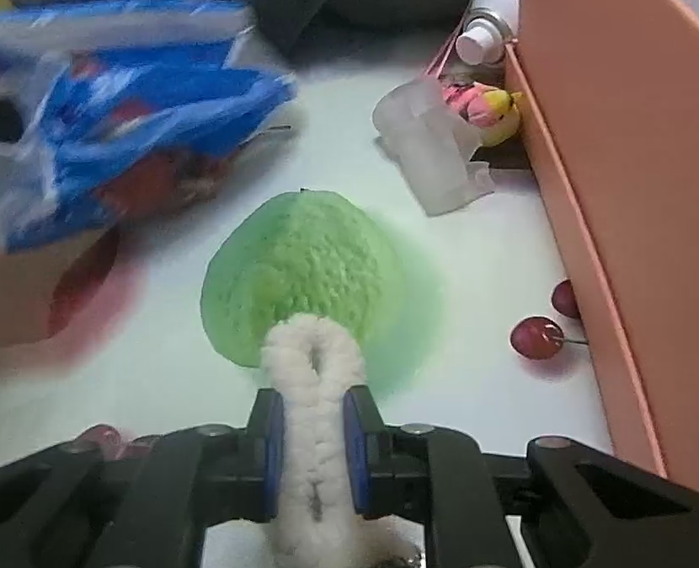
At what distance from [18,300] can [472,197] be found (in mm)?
196

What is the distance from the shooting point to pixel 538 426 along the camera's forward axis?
18.8cm

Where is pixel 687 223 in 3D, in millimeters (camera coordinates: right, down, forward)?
(78, -13, 129)

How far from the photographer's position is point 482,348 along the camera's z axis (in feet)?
0.686

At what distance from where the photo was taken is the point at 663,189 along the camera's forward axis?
0.460 feet

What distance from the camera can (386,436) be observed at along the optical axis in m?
0.105

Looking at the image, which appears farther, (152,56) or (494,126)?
(494,126)

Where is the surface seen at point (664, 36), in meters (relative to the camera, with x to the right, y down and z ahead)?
(0.076, -0.058, 0.128)

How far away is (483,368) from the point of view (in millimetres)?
204

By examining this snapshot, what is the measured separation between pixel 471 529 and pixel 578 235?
15.7 cm

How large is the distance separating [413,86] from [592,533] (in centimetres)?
23.8

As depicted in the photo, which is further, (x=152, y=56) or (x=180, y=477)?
(x=152, y=56)

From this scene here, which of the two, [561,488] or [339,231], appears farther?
[339,231]

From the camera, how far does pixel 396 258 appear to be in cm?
23.9

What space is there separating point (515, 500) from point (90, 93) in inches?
7.54

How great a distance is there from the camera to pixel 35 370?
21.5cm

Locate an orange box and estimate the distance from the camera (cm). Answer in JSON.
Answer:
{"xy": [676, 204], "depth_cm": 13.4}

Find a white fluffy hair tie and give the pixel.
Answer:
(312, 406)

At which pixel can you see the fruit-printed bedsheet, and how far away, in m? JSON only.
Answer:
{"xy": [146, 372], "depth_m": 0.211}

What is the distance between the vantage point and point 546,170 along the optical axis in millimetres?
238
